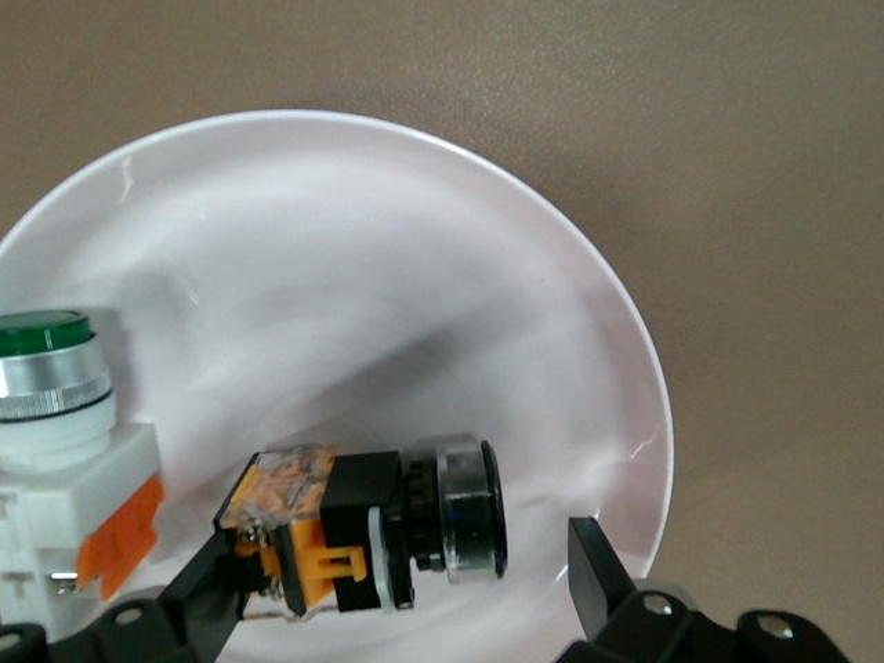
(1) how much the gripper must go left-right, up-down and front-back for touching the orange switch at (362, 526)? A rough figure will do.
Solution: 1 centimeter to the left, 2 centimeters up and 4 centimeters back.
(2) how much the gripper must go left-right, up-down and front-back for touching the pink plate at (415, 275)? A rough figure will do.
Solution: 0 centimeters to the right, 8 centimeters up and 1 centimeter back.
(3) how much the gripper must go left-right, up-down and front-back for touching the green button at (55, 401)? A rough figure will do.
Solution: 8 centimeters to the left, 5 centimeters up and 4 centimeters back.
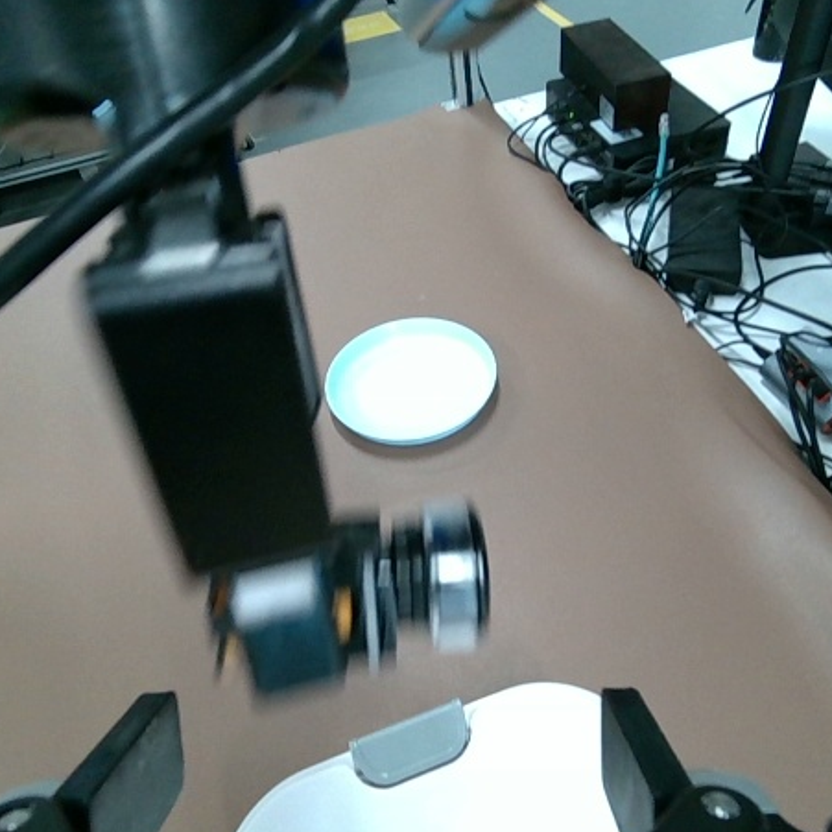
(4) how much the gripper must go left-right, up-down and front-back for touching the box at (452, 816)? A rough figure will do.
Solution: 2 centimeters to the right, 15 centimeters down and 18 centimeters forward.
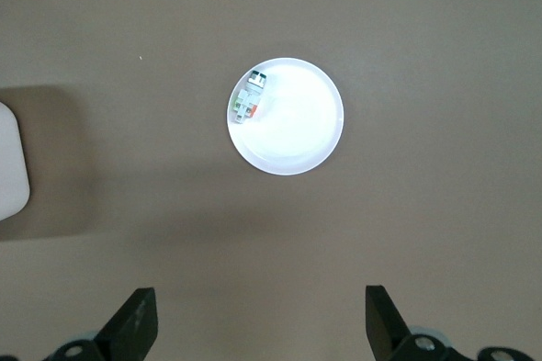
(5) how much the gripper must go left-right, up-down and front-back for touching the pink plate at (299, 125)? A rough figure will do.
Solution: 4 centimeters to the right, 7 centimeters up and 43 centimeters forward.
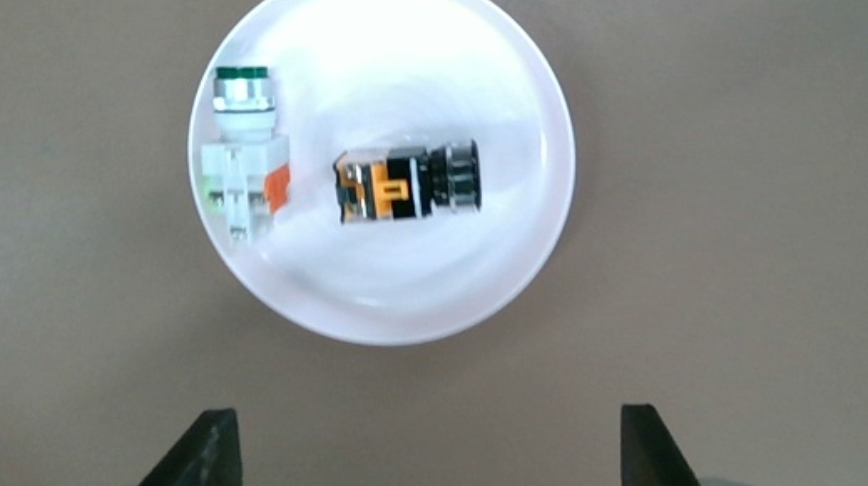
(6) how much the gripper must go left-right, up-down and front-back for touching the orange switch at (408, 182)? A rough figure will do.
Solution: 2 centimeters to the left, 4 centimeters up and 14 centimeters forward.
